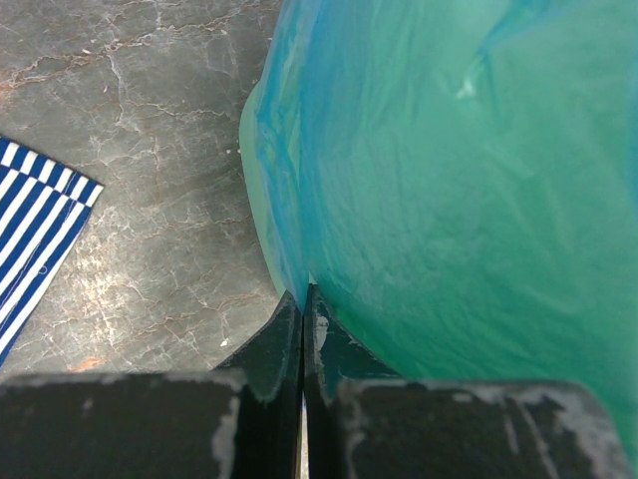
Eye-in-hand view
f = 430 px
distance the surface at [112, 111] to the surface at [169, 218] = 7 cm.
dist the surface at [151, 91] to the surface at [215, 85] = 4 cm.
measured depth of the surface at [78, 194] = 25 cm.
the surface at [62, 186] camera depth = 24 cm.
